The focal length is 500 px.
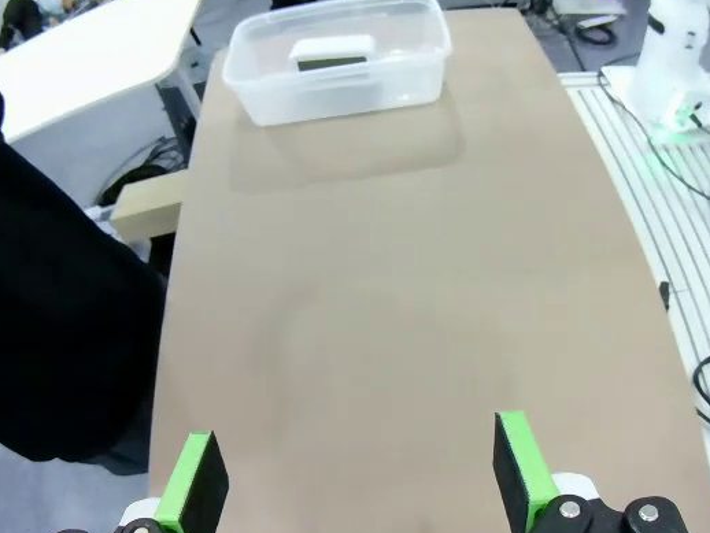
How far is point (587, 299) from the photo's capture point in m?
0.519

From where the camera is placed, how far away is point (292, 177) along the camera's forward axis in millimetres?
682

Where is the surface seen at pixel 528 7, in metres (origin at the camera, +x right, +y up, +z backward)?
(0.895, 1.359, -2.251)

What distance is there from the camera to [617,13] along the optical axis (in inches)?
88.05

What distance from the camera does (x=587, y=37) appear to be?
218.9 cm

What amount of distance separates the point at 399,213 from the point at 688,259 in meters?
0.479

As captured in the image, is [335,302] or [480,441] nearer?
[480,441]

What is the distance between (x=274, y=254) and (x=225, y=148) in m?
0.231

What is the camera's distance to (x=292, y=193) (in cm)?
66.6

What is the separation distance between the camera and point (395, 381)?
0.505m

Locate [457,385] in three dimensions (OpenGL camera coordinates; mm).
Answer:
(105, -121, -492)

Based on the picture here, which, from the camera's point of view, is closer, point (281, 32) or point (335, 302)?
point (335, 302)

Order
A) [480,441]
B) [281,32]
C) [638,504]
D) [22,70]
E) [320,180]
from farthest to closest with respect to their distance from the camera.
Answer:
[22,70], [281,32], [320,180], [480,441], [638,504]

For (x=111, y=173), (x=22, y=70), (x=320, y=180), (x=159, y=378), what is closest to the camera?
(x=159, y=378)

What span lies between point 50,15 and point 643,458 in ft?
15.926

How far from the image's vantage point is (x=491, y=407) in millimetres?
473

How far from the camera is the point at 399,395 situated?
1.630ft

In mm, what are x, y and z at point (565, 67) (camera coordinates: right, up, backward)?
(962, 925, -2034)

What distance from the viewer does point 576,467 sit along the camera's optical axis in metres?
0.424

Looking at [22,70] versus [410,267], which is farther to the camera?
[22,70]

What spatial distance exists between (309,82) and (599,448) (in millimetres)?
581

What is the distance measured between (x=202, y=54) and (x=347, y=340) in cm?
253.7

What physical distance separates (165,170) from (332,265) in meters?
1.746
